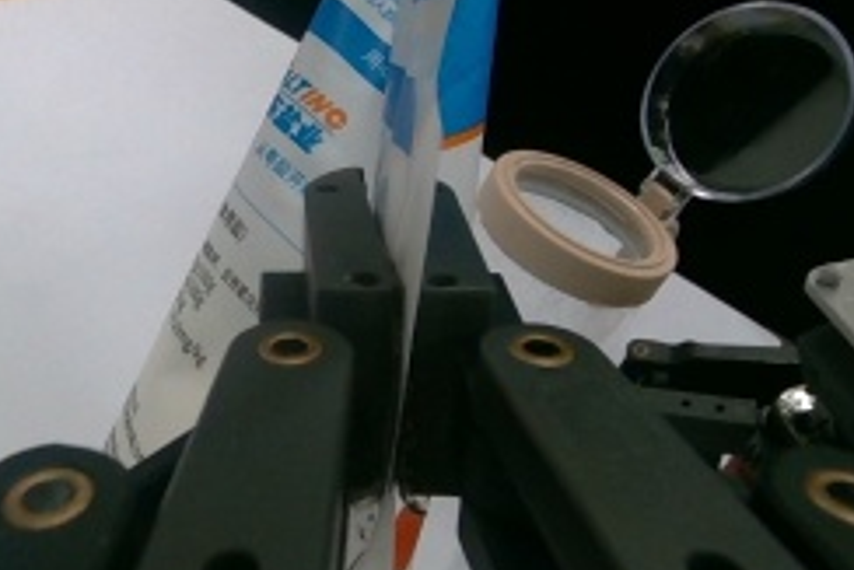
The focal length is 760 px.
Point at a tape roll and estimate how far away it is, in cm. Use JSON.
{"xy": [607, 278], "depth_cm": 27.1}
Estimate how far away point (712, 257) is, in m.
1.21
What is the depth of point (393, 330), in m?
0.09
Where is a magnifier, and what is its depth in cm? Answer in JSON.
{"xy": [750, 85], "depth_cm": 31.0}
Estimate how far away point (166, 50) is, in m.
0.49
